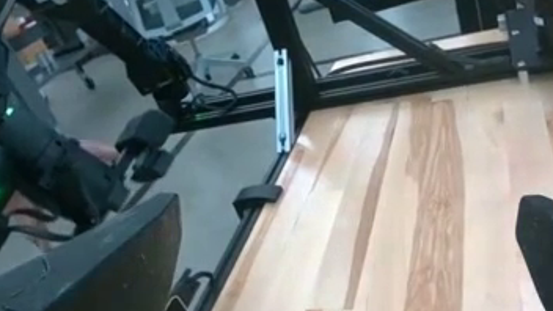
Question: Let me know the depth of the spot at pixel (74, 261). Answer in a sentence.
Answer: Judging by eye, the spot at pixel (74, 261) is 76 millimetres from the camera.

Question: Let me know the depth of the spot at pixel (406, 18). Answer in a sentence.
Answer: Judging by eye, the spot at pixel (406, 18) is 1002 millimetres from the camera.

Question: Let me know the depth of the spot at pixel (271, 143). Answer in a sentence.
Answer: Judging by eye, the spot at pixel (271, 143) is 775 millimetres from the camera.

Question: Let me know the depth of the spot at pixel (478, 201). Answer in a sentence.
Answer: Judging by eye, the spot at pixel (478, 201) is 477 millimetres from the camera.

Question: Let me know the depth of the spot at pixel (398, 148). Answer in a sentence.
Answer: Judging by eye, the spot at pixel (398, 148) is 600 millimetres from the camera.

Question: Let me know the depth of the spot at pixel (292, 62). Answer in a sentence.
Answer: Judging by eye, the spot at pixel (292, 62) is 730 millimetres from the camera.

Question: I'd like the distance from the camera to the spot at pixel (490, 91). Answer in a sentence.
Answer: In this image, the depth of the spot at pixel (490, 91) is roughly 628 millimetres.

